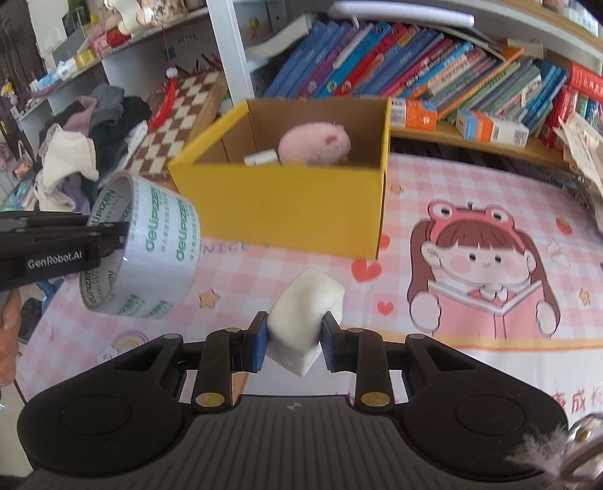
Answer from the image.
[request] Not the pixel distance, the real one: how far is the spot at (443, 177) from the spot at (140, 172), in metres? Tell me briefly.
[reply] approx 0.525 m
[request] Based on this photo, what's the distance between the spot at (339, 229) and the spot at (342, 94), in metres? Answer in a sentence.
[reply] The distance is about 0.348 m.
[request] Looking at this photo, what's the depth of the spot at (140, 172), in metres? Tell me briefly.
[reply] Maybe 0.449 m.
[request] Check: the spot at (160, 39) nearer than 0.3 m to camera?
[reply] No.
[request] What is the Euclidean distance between the spot at (241, 227) and the spot at (160, 150), in metres? Tell me briefly.
[reply] Looks like 0.264 m.
[request] does the spot at (160, 150) exceed 0.19 m in distance from the camera
[reply] Yes.
[request] How far is the spot at (443, 177) from where the picture was taken, in metres? Tell me briefly.
[reply] 0.394 m from the camera.
